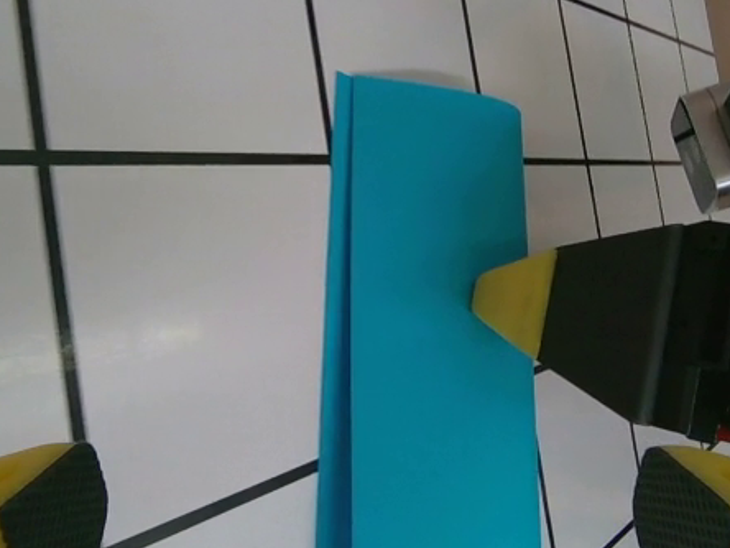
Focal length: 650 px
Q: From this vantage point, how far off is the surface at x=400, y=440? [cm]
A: 23.7
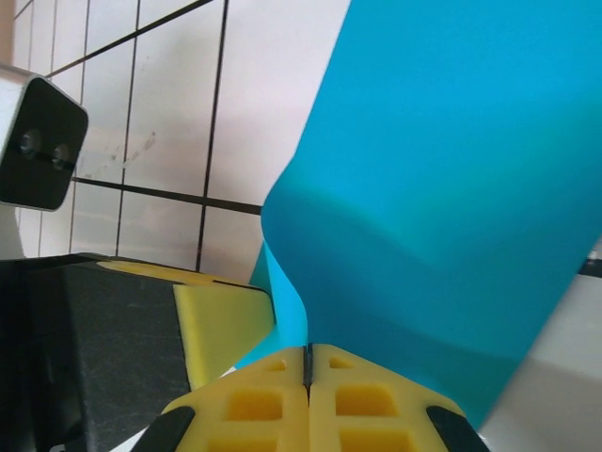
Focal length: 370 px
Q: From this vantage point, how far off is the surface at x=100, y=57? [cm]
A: 28.3
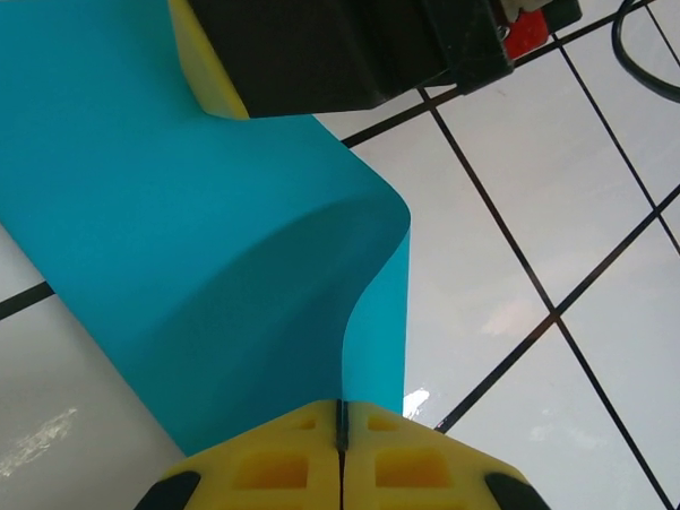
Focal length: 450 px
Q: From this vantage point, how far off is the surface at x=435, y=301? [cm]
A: 16.0
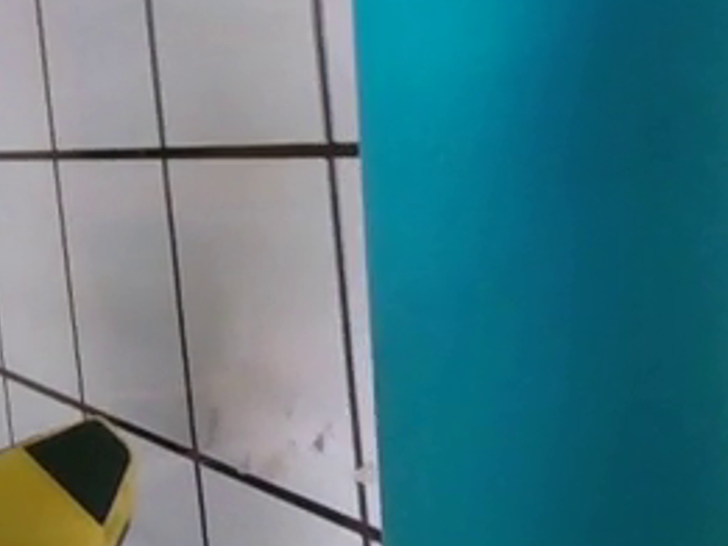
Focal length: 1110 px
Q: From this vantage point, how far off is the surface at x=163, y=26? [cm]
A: 35.4
